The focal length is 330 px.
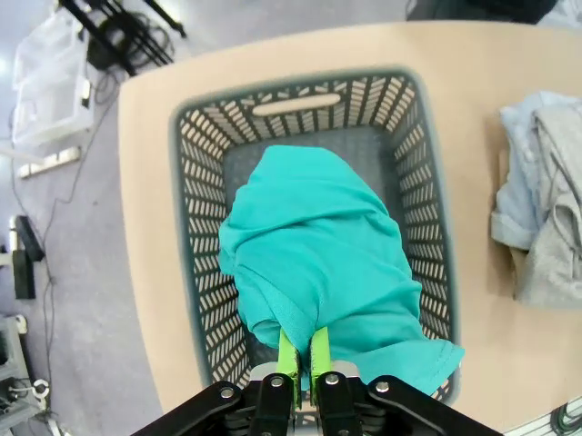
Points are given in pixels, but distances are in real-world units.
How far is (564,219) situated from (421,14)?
53.0 cm

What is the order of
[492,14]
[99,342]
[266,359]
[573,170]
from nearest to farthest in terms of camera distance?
1. [573,170]
2. [266,359]
3. [492,14]
4. [99,342]

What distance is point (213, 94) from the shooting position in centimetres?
26.7

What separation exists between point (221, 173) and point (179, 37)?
4.406ft

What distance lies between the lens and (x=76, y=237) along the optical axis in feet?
4.47

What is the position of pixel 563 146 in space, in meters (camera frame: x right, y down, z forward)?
(0.275, -0.075, 0.243)

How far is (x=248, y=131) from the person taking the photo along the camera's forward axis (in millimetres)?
350

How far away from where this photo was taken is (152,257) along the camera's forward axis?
40.0cm

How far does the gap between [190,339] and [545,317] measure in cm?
47.7

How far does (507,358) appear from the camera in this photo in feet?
1.13

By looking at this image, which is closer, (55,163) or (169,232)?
(169,232)

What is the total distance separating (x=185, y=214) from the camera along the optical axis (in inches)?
10.70

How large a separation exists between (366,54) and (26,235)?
1817 mm

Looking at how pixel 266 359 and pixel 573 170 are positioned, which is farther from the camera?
pixel 266 359

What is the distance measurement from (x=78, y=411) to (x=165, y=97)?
71.40 inches

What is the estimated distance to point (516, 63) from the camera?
0.35m

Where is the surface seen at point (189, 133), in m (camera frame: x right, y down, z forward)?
(-0.096, -0.083, 0.297)

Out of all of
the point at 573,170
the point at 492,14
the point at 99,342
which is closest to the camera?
the point at 573,170

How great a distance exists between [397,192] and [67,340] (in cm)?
172.6

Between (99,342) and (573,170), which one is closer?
(573,170)

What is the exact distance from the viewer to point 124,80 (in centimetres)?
137.0

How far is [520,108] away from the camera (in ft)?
0.97

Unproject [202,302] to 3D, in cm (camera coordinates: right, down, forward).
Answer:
(-7.7, 7.2, 27.7)
